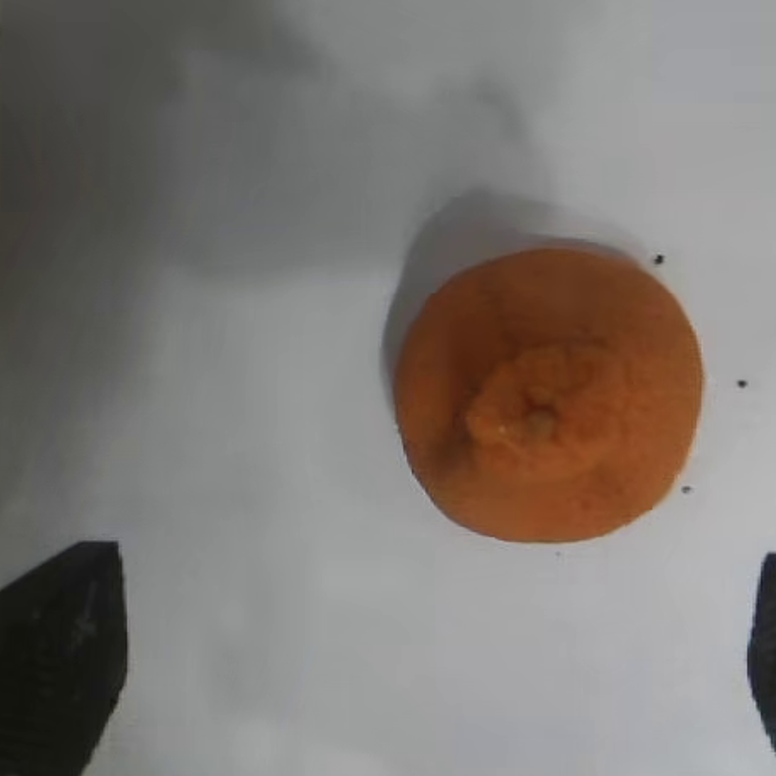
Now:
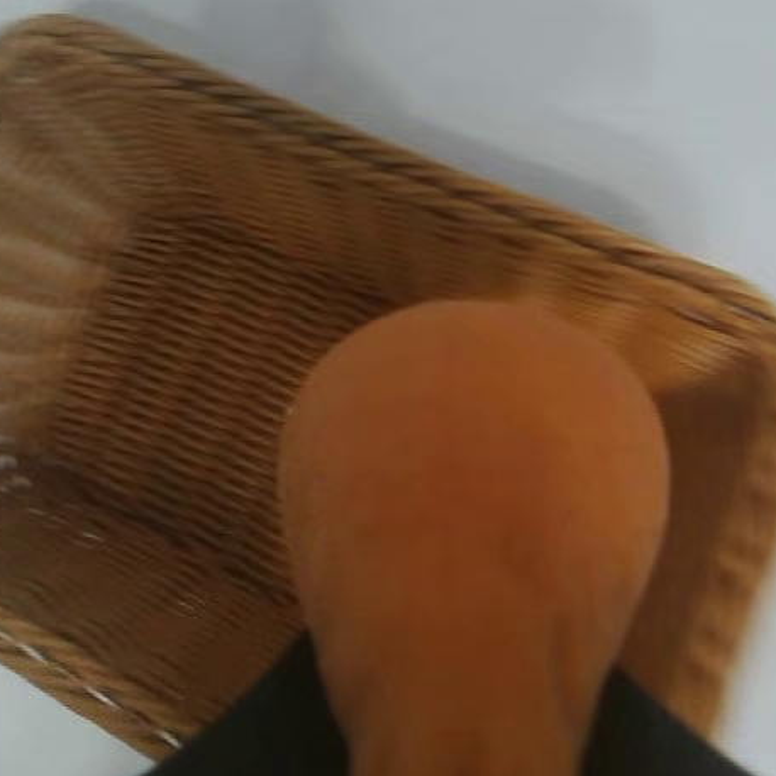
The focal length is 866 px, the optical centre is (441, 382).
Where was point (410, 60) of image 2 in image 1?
out of view
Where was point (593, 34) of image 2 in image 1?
out of view
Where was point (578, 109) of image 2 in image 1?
out of view
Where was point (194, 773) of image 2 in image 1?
on the gripper
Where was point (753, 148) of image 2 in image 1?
out of view
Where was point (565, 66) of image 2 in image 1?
out of view
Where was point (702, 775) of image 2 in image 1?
on the gripper
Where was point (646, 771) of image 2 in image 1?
on the gripper
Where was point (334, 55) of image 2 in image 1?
out of view
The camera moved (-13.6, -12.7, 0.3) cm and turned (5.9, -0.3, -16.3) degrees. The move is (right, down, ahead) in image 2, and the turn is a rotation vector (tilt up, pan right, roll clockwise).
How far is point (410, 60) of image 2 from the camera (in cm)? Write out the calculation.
In image 1: out of view, so can't triangulate
Depth by eye ≈ 34.0 cm
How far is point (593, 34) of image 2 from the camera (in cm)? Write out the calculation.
In image 1: out of view, so can't triangulate
Depth by eye ≈ 33.3 cm
